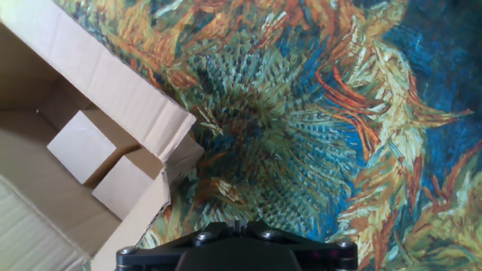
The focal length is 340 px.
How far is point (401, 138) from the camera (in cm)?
40.4
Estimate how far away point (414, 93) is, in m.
0.401
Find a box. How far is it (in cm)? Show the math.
Position in the image: (89, 145)
Endpoints: (68, 121), (112, 166)
Size in the image = √((112 - 68)² + (166 - 121)²) = 63 px
Actual size ≈ 6.8 cm
Depth = focal length × actual size / size in the image = 340 × 6.8 / 63 = 36.7 cm
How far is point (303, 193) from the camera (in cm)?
41.4
